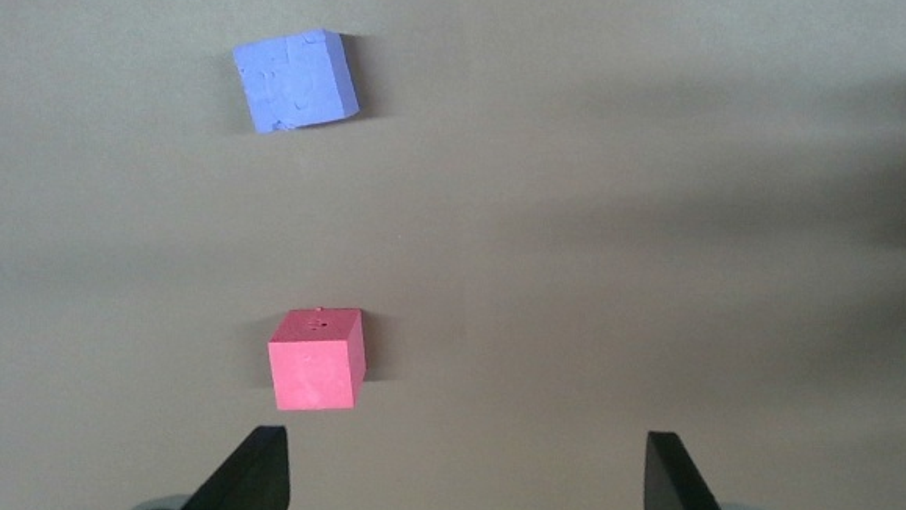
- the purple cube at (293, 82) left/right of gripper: left
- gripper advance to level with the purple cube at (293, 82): 254 millimetres
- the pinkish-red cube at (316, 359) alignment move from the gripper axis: 134 millimetres to the left, 57 millimetres down
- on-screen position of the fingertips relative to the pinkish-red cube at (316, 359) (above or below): below
